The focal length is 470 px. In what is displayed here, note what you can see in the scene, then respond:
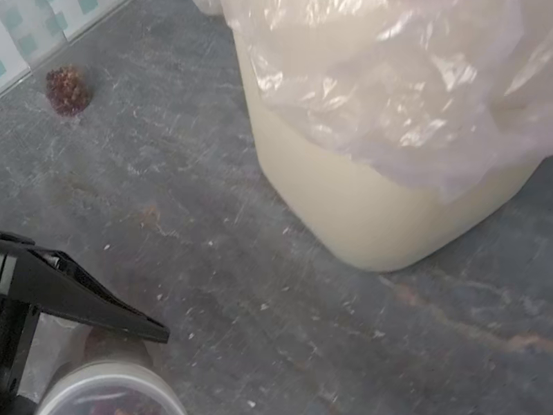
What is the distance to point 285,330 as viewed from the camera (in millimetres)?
408

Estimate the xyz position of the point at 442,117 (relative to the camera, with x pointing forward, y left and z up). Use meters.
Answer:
(0.194, -0.056, 0.031)

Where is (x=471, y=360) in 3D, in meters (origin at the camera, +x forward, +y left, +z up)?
(0.398, -0.134, -0.105)

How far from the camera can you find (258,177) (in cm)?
48.7

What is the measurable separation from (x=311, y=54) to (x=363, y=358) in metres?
0.25

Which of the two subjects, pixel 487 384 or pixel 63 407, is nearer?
pixel 63 407

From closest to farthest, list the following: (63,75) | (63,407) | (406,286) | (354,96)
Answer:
(63,407) < (354,96) < (406,286) < (63,75)

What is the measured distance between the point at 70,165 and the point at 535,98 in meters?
0.44

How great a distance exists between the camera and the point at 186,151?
50.8 cm

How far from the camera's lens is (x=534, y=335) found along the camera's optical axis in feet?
1.34

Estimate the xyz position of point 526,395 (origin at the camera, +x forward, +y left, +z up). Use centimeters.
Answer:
(38.6, -16.3, -12.2)

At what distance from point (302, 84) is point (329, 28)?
27 millimetres

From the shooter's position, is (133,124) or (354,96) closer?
(354,96)

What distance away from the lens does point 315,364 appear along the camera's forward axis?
0.39m

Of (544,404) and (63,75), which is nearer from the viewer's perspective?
(544,404)

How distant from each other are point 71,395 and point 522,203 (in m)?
0.42

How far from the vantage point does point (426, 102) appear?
0.636ft

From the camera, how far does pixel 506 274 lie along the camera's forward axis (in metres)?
0.43

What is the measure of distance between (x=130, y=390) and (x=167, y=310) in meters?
0.29

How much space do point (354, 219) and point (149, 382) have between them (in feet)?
0.80

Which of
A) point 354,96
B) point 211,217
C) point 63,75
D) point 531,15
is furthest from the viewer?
point 63,75

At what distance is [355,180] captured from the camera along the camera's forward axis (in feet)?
1.04

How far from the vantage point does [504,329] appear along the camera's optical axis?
16.13 inches
